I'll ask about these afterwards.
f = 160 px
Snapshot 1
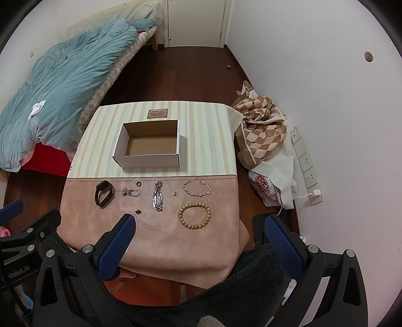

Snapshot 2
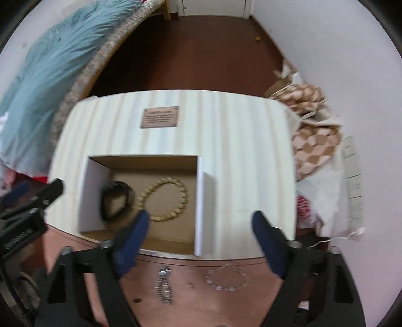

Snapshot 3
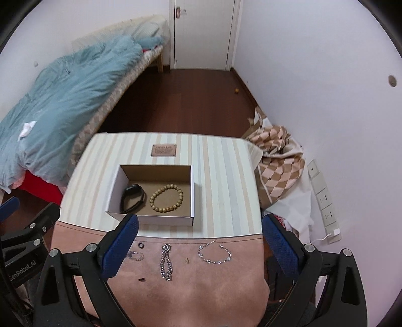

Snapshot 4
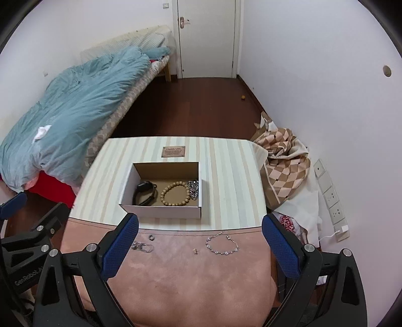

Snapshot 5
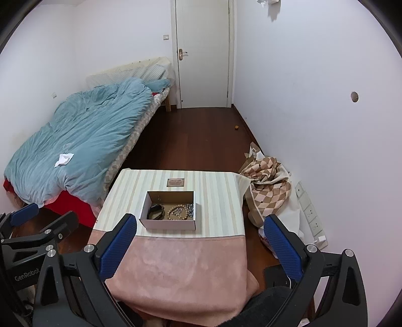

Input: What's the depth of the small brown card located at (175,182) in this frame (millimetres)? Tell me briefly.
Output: Depth: 666mm.
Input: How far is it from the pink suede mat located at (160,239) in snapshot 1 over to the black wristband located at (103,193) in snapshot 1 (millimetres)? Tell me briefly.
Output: approx 216mm
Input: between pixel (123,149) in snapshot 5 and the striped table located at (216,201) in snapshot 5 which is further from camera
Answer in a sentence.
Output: Pixel (123,149) in snapshot 5 is more distant.
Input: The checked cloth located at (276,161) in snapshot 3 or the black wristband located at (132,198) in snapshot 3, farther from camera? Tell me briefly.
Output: The checked cloth, by depth.
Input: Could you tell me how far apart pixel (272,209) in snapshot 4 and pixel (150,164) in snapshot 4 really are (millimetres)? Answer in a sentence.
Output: The distance is about 655mm.
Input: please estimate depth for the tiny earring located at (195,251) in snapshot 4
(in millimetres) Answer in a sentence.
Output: The camera is 307mm from the tiny earring located at (195,251) in snapshot 4.
